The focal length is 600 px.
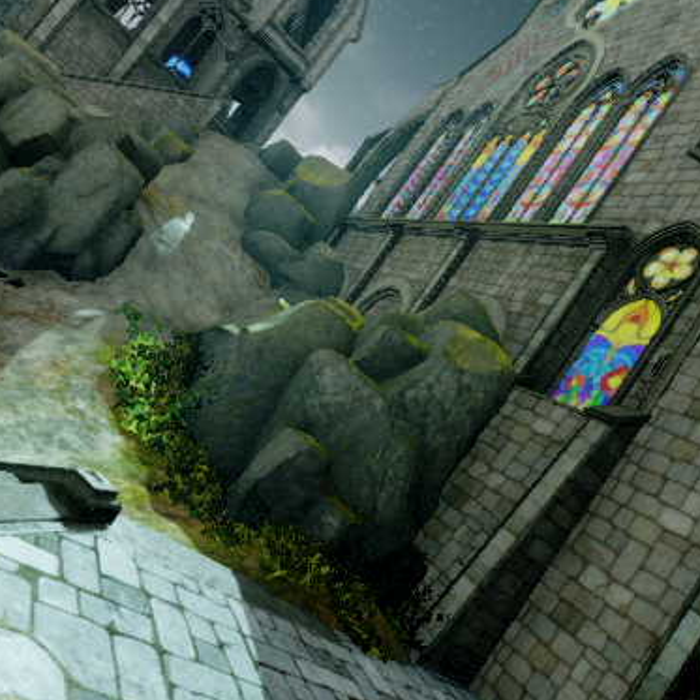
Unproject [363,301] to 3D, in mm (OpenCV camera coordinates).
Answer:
(503, -1875, 23414)

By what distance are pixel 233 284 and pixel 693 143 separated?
14681mm

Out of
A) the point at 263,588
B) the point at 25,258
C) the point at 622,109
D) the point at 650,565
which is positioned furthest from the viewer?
the point at 622,109

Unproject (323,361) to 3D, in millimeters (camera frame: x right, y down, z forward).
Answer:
(-587, 263, 13293)

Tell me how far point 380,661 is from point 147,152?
15.2 m

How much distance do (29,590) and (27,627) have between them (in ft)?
1.74

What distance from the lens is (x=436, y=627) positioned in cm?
1103

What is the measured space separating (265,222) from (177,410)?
45.4 ft

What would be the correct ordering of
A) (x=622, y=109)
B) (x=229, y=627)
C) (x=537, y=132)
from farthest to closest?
1. (x=537, y=132)
2. (x=622, y=109)
3. (x=229, y=627)

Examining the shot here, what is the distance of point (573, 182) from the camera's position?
18.9m

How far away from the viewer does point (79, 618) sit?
5.28 metres

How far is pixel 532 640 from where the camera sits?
11.1m

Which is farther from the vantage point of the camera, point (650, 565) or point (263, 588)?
point (650, 565)

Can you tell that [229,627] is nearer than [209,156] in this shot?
Yes

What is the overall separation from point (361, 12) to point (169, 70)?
11.1 metres

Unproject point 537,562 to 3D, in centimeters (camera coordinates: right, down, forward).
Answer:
(363, 412, 1157)

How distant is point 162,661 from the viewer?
553cm

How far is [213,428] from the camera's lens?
552 inches

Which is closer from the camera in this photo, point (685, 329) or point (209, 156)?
point (685, 329)

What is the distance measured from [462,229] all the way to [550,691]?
546 inches

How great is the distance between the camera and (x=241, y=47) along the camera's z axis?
3186 centimetres

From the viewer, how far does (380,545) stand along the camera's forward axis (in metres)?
11.9

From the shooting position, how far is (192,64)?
42.2 m
